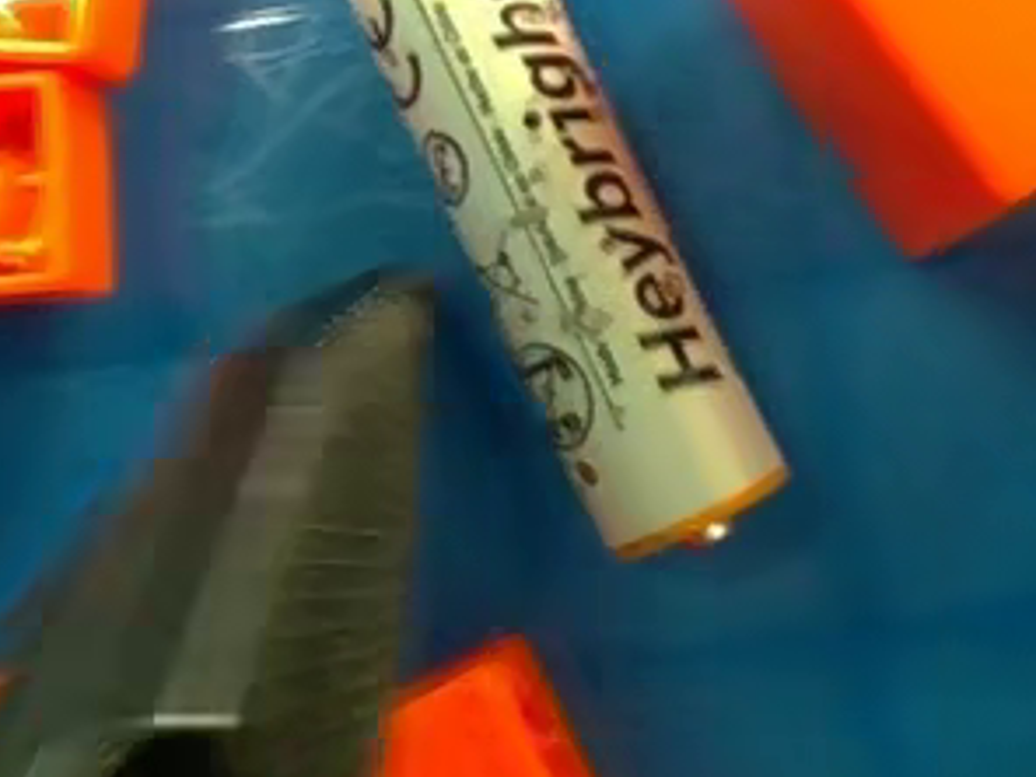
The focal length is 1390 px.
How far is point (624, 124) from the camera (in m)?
0.110
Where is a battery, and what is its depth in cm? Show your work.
Position in the image: (659, 435)
Edges: (473, 260), (644, 179)
Apparent size = sqrt((644 - 473)^2 + (260 - 179)^2) = 189 px
Actual size ≈ 1.3 cm
Depth = focal length * actual size / apparent size = 1390 * 1.3 / 189 = 9.6 cm
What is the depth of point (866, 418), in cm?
10.6
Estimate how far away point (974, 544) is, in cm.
10.5
